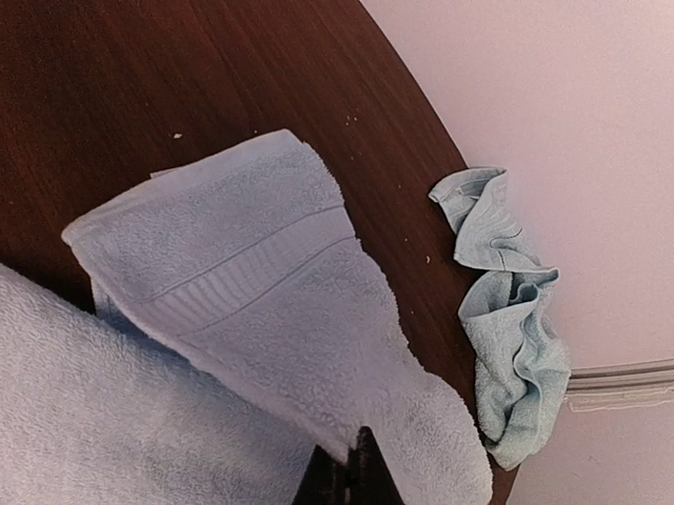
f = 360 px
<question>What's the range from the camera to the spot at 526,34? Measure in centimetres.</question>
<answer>around 27.8 centimetres</answer>
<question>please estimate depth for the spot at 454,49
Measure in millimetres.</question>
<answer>around 329 millimetres</answer>
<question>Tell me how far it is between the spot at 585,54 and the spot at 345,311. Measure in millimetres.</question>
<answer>around 333 millimetres</answer>
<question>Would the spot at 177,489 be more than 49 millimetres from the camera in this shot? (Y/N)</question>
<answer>Y</answer>
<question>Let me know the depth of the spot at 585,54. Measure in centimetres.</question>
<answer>around 25.6 centimetres</answer>
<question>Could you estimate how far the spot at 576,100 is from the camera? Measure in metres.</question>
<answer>around 0.288 metres</answer>
